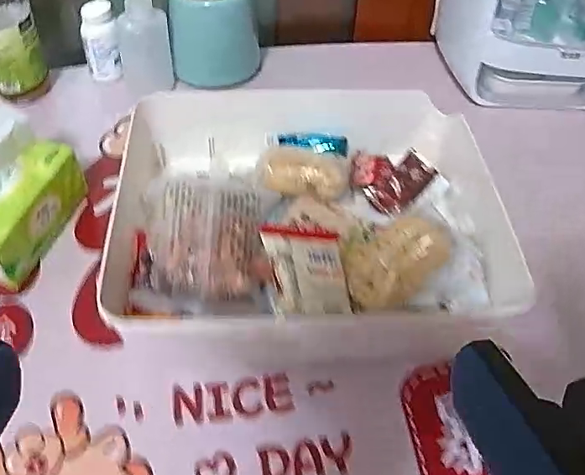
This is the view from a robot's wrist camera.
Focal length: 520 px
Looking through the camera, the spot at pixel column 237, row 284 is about 387 mm away.
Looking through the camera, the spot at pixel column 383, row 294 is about 384 mm away.
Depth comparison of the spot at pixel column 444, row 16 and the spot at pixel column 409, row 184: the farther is the spot at pixel column 444, row 16.
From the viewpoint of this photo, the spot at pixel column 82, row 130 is 564 mm away.
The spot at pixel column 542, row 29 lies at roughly 543 mm from the camera.
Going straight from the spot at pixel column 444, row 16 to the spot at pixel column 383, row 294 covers 442 mm.
